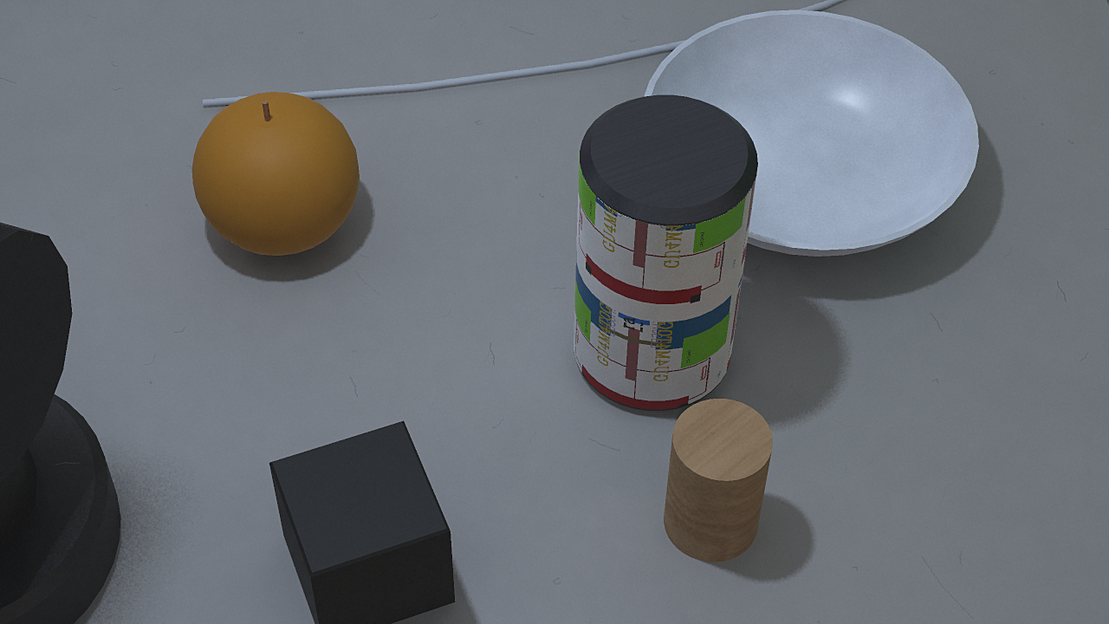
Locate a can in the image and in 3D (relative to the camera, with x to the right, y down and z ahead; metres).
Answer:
(660, 249), at (0.039, -0.023, 0.657)

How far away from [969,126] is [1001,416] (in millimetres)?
137

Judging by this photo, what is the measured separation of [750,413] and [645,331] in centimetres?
5.4

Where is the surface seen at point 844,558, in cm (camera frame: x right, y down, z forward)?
(11.2, 9.5, 69.7)

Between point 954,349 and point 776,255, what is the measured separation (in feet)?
0.289

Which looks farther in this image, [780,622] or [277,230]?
[277,230]

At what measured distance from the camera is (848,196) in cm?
81.1

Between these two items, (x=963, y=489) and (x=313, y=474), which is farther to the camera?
(x=963, y=489)

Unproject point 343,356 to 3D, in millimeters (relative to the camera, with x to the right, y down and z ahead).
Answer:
(-88, 19, 756)

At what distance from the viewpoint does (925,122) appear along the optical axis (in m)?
0.821

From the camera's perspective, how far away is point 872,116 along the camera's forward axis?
0.837m

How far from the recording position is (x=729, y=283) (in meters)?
0.691

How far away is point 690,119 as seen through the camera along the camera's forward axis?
67.5cm

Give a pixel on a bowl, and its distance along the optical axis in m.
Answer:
[832,126], 0.839 m

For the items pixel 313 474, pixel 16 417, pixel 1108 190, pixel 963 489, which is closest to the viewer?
pixel 16 417

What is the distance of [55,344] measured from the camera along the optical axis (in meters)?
0.615

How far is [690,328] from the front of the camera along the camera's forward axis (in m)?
0.696

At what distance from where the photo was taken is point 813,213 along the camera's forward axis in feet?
2.639

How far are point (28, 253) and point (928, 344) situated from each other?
1.235ft
